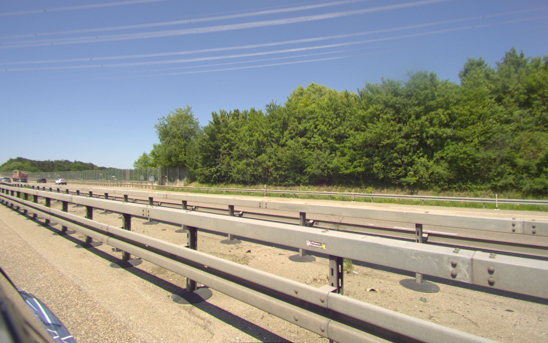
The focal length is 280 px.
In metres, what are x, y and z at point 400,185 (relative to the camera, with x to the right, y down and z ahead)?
(13.16, 1.49, 28.76)

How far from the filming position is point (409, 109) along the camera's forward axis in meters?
27.8

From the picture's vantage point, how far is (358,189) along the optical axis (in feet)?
99.8

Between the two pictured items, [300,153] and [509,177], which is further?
[300,153]

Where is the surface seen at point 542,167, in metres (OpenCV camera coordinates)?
(21.91, -0.26, 22.91)

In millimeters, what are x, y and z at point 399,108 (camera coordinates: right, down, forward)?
(13196, -6098, 28920)

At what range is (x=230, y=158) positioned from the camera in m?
44.1

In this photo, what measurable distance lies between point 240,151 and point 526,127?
31054 millimetres

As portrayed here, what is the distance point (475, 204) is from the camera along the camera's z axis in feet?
71.0

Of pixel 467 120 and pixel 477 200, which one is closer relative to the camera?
pixel 477 200

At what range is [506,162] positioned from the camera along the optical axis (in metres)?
24.1

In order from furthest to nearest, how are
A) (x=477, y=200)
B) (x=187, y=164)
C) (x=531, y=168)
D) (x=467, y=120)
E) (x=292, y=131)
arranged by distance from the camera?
(x=187, y=164) → (x=292, y=131) → (x=467, y=120) → (x=531, y=168) → (x=477, y=200)

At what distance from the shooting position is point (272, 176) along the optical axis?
37237mm

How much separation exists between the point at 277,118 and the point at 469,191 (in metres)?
22.9

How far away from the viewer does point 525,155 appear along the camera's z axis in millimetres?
23424

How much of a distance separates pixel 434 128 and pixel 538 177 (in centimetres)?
841

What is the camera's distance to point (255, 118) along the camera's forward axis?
43762 mm

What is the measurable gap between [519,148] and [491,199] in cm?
691

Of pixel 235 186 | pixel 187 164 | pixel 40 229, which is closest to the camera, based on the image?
pixel 40 229

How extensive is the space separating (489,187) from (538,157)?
4.01m

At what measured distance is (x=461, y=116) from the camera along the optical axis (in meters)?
29.4

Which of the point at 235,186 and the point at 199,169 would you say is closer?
the point at 235,186

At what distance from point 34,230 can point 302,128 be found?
31.0 metres
